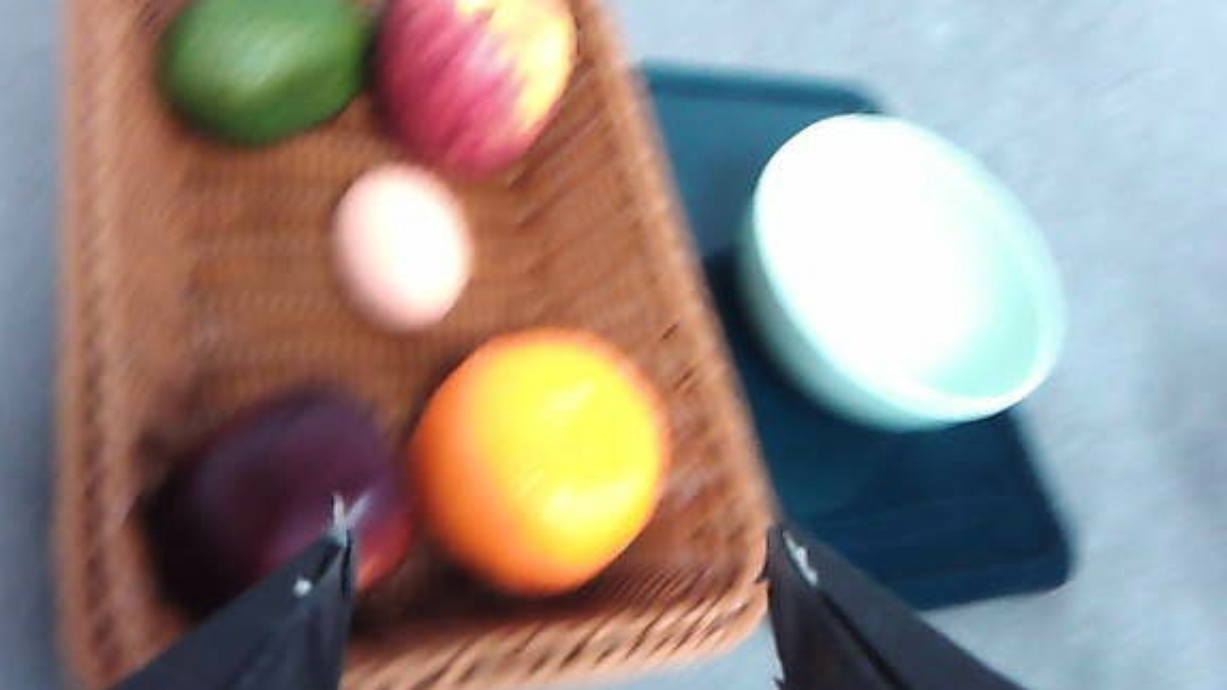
How wide does the hand have to open to take the egg @ (400, 246)?
1: 13 mm
2: 24 mm
3: 46 mm
4: 88 mm
=> 3
How far does the basket @ (114, 133) sit from the egg @ (400, 246)?
1: 54 mm
2: 92 mm
=> 2
So how far away from us is the egg @ (400, 246) in this picture?
1: 550 mm
2: 327 mm
=> 2
